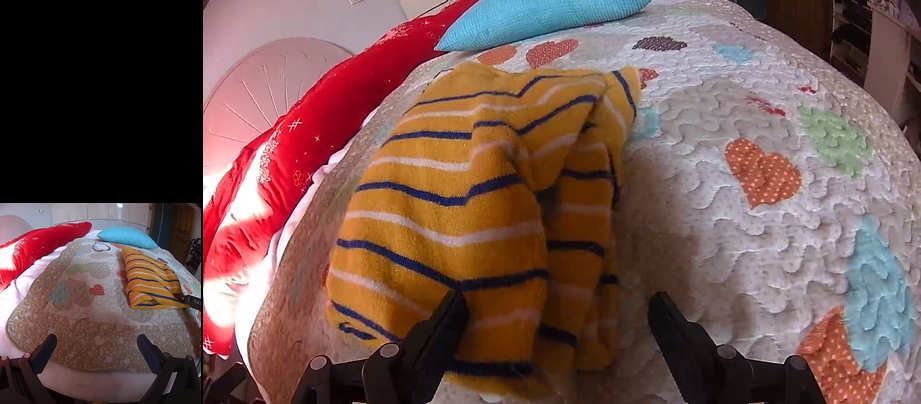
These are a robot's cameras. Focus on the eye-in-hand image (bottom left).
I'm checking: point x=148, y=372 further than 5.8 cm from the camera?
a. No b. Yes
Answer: b. Yes
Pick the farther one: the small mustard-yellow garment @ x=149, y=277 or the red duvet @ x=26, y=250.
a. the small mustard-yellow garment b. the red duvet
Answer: b. the red duvet
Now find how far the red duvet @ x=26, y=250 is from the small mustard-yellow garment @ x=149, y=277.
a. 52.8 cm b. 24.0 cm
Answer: a. 52.8 cm
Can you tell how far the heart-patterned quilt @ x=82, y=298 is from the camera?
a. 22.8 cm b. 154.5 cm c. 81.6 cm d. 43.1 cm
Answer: a. 22.8 cm
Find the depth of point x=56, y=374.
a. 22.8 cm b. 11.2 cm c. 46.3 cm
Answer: b. 11.2 cm
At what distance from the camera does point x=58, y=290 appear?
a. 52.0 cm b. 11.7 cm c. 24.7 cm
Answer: c. 24.7 cm
